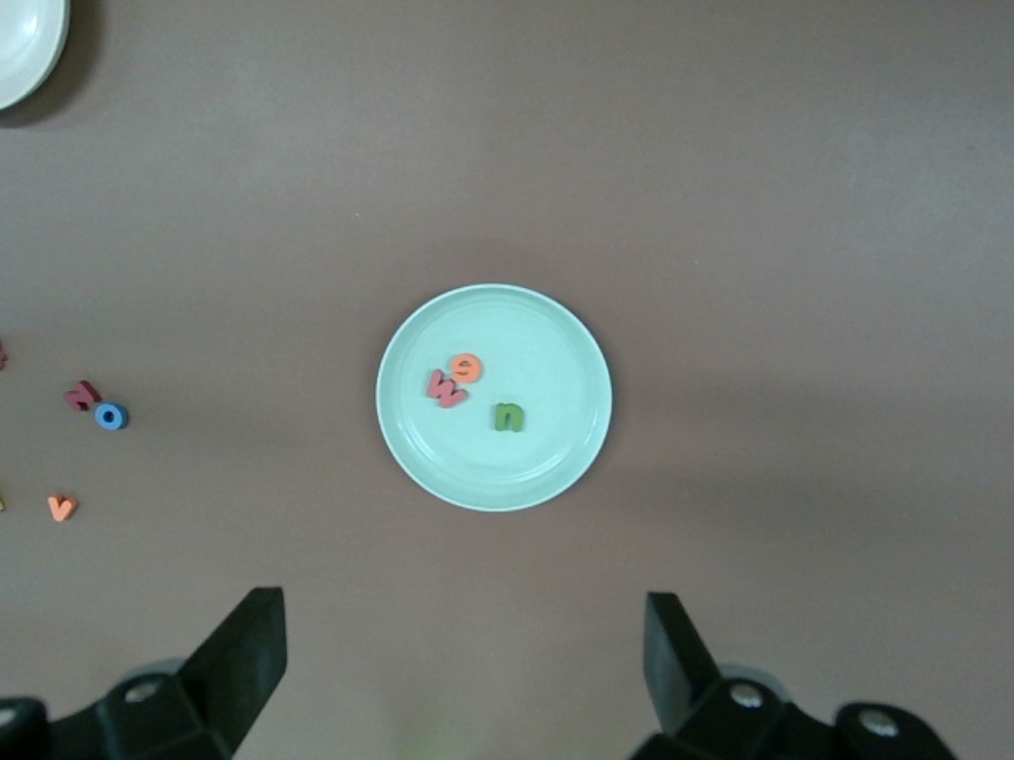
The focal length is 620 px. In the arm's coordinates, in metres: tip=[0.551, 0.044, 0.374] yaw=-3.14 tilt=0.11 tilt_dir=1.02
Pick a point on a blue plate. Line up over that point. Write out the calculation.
Blue plate: pixel (544, 364)
Where the gripper would land: (520, 360)
Gap right in the image ≈ 0.020 m
Gap up in the image ≈ -0.004 m
Image right, in the arm's axes = (cos(yaw), sin(yaw)) = (cos(-3.14), sin(-3.14)) = (-1.000, -0.002)
Image up, in the arm's axes = (-sin(yaw), cos(yaw)) = (0.002, -1.000)
Move = gap right · image right + gap up · image up = 0.020 · (-1.000, -0.002) + (-0.004) · (0.002, -1.000) = (-0.020, 0.004) m
New position = tip + move = (0.551, 0.044) + (-0.020, 0.004) = (0.531, 0.048) m
Distance to move = √((-0.020)² + 0.004²) = 0.02040 m
Lined up before moving (within 0.02 m)? 0.02040 ≥ 0.02, so no
